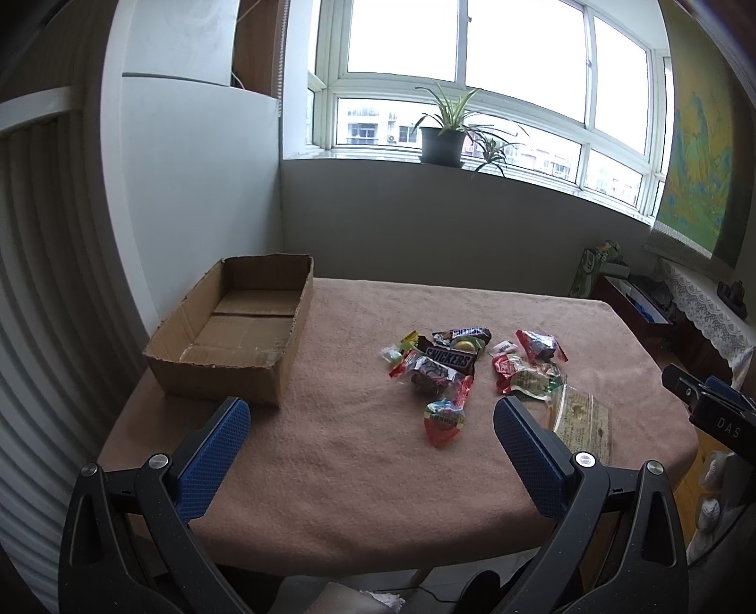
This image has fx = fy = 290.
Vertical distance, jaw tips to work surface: 14.3 centimetres
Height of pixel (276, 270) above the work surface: 3.8 centimetres
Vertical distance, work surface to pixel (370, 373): 0.0 centimetres
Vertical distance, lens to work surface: 24.5 centimetres
